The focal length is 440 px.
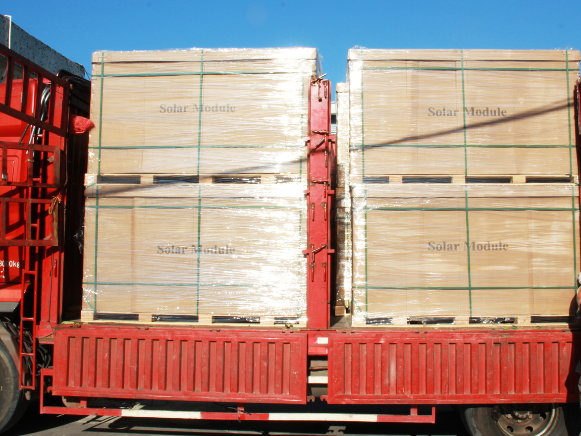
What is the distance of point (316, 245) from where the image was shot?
4.05 m

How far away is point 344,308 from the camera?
480 centimetres

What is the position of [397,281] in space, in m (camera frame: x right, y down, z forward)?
(1.00, 0.59, 4.07)

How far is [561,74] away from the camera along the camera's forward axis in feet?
13.6

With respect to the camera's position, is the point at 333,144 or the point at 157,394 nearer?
the point at 157,394

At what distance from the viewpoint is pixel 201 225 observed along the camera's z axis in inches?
167

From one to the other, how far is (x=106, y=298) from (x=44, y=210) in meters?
1.20

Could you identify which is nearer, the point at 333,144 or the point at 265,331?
the point at 265,331

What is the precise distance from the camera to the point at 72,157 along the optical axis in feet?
16.4

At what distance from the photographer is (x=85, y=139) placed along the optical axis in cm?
549

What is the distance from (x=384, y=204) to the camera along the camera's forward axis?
13.4ft

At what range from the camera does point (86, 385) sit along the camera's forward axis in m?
4.30

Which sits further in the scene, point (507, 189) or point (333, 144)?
point (333, 144)

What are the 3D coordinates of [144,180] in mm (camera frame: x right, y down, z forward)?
(-1405, -364, 4397)

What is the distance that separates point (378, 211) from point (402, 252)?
450mm

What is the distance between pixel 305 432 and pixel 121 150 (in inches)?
137

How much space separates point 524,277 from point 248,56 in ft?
11.1

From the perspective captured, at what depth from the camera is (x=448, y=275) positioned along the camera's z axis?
4.03 metres

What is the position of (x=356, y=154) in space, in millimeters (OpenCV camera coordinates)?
(642, -607, 4208)

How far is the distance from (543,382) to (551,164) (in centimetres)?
202

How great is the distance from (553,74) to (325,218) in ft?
8.67
